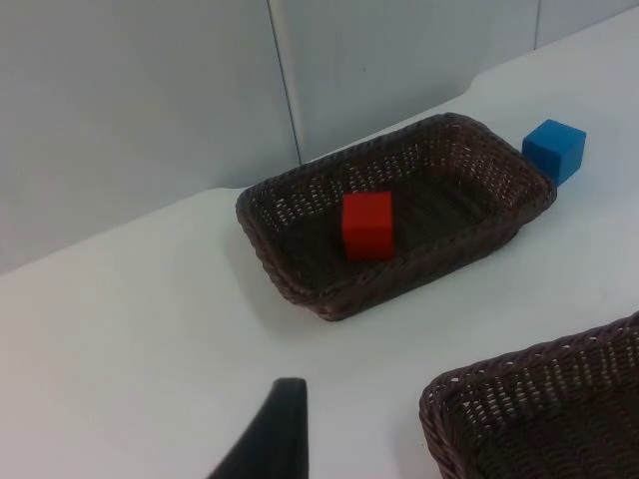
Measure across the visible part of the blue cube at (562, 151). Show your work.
Actual span ≈ 6.9 cm
Edge pixels: (537, 127), (579, 168)
Span in pixels = √((579 − 537)² + (168 − 127)²) = 59 px
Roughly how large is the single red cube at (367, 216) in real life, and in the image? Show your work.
Actual span ≈ 7.0 cm
Edge pixels: (367, 192), (367, 259)
Span in pixels = 259 − 192 = 67 px
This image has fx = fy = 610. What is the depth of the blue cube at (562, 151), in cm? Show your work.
Depth = focal length × actual span / span in pixels = 610 × 6.9 / 59 = 71.3 cm
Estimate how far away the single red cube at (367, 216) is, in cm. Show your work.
Depth = focal length × actual span / span in pixels = 610 × 7.0 / 67 = 63.7 cm
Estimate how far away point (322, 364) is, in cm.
57.2
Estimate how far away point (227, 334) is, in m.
0.614
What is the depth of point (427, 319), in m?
0.593
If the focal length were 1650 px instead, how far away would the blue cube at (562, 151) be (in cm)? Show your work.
Depth = focal length × actual span / span in pixels = 1650 × 6.9 / 59 = 193.0 cm
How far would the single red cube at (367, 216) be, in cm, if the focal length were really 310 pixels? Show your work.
Depth = focal length × actual span / span in pixels = 310 × 7.0 / 67 = 32.4 cm
